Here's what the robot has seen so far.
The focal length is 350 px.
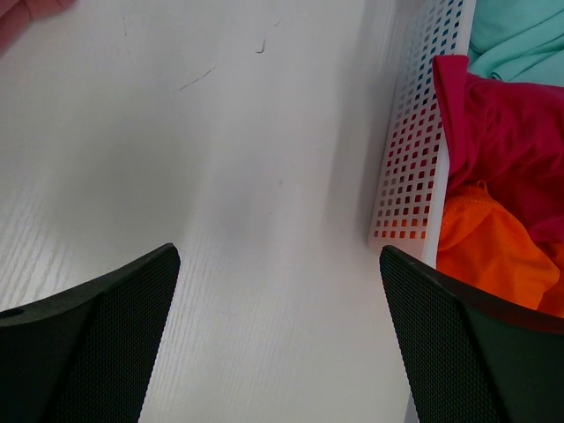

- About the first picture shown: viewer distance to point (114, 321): 3.7 inches
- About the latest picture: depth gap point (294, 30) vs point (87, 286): 8.7 inches
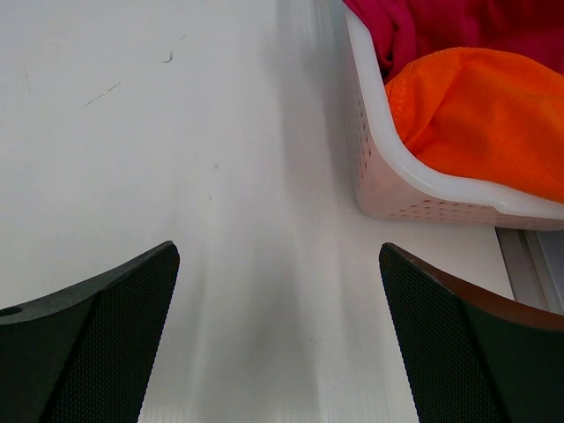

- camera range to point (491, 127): 6.6 inches
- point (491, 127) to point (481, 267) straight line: 5.6 inches
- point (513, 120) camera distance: 6.4 inches
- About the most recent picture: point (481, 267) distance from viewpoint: 10.5 inches
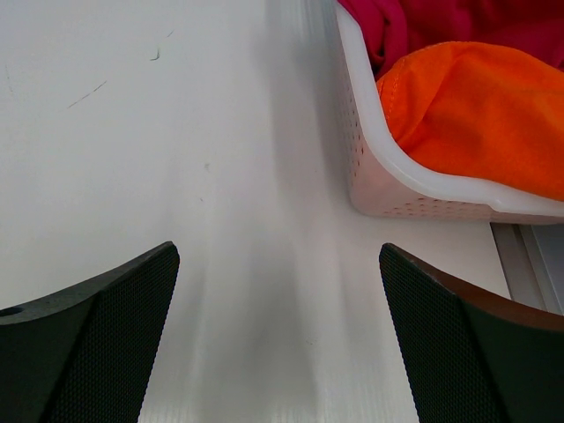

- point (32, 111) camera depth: 9.8 inches
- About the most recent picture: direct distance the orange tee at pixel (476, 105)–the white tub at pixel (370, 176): 2.6 inches
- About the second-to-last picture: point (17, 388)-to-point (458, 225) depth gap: 8.5 inches
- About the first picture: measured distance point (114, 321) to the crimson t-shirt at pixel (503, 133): 11.8 inches
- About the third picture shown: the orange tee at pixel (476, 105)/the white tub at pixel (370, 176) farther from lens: the white tub
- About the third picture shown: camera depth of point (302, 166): 10.8 inches
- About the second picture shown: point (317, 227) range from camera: 10.1 inches
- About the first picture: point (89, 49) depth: 9.3 inches
